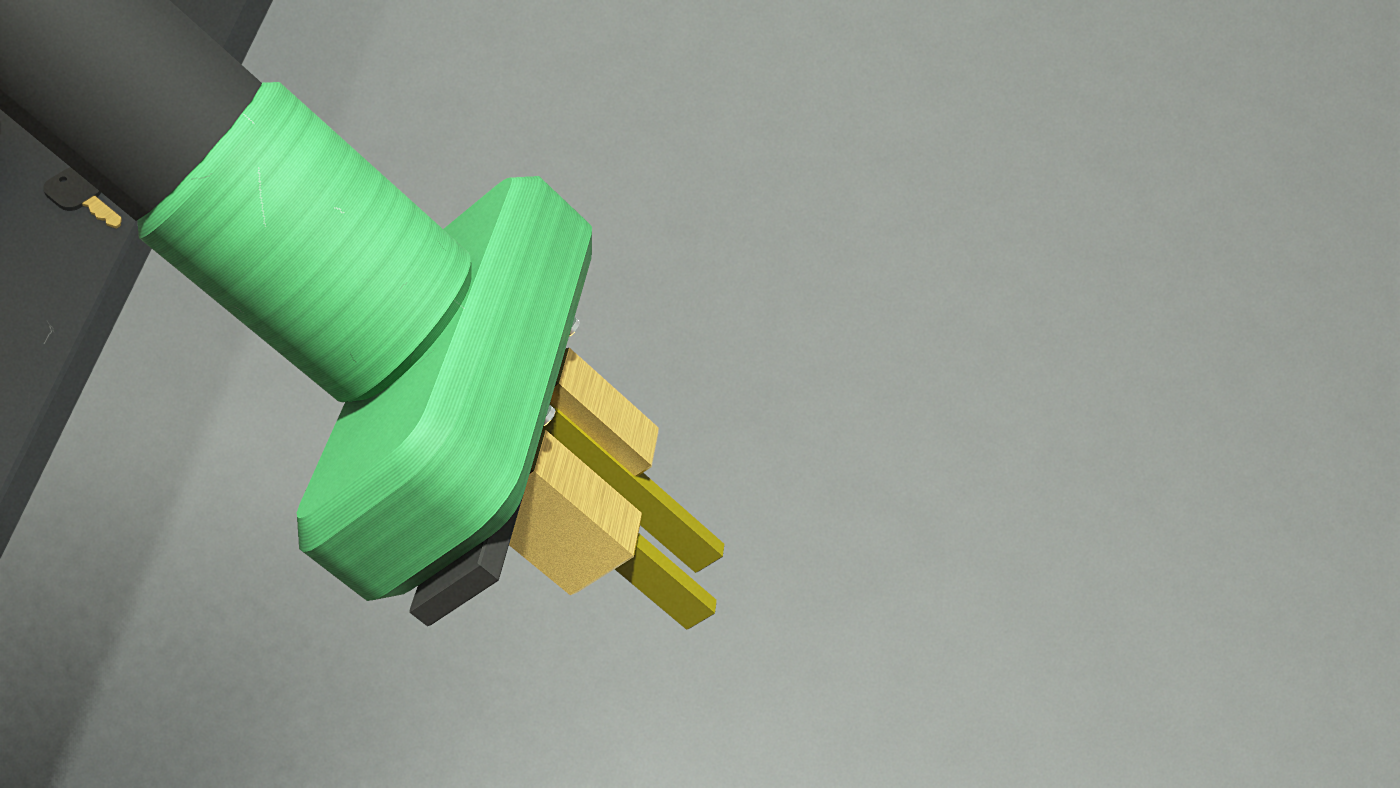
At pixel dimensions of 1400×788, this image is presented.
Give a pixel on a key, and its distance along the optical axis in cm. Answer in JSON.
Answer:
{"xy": [79, 196], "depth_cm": 87.1}

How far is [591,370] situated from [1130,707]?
4.845 feet

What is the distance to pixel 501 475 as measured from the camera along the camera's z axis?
33.9 centimetres

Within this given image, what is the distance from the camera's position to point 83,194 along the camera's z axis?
0.872 metres

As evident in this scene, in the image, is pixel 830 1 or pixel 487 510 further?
pixel 830 1

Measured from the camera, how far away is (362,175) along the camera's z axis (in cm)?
36.0

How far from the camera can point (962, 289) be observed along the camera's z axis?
2.089 m

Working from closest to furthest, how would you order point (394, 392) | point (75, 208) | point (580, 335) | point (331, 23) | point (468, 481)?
point (468, 481), point (394, 392), point (75, 208), point (580, 335), point (331, 23)

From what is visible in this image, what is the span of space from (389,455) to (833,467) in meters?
1.589

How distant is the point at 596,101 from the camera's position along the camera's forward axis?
2.212 m

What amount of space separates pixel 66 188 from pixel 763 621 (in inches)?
41.27

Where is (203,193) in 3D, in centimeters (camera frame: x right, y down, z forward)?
(-10.0, -4.0, 34.1)

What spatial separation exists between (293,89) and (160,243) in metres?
1.893

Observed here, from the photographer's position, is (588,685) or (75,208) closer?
(75,208)

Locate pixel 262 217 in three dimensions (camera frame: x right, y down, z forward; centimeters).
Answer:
(-8.9, -3.6, 34.5)

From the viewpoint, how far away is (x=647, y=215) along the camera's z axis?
2.104 metres

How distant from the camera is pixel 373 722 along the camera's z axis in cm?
166.6

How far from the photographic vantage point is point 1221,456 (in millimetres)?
1980
